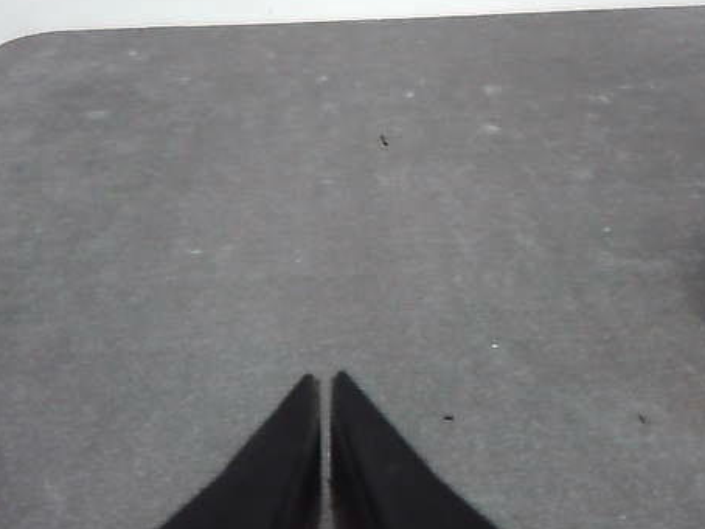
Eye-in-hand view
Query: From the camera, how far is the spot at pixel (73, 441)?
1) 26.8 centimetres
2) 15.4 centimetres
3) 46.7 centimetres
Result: 1
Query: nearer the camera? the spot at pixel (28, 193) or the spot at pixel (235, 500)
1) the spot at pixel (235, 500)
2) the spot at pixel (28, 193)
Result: 1
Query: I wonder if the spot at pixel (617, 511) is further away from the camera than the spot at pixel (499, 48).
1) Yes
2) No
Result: 2
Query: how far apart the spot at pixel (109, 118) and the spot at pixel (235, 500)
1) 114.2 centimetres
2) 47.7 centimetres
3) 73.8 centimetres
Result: 2
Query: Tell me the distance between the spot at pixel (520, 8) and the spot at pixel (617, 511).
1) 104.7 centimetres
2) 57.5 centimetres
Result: 2
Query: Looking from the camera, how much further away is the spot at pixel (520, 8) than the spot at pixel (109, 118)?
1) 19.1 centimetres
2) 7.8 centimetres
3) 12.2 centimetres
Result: 1
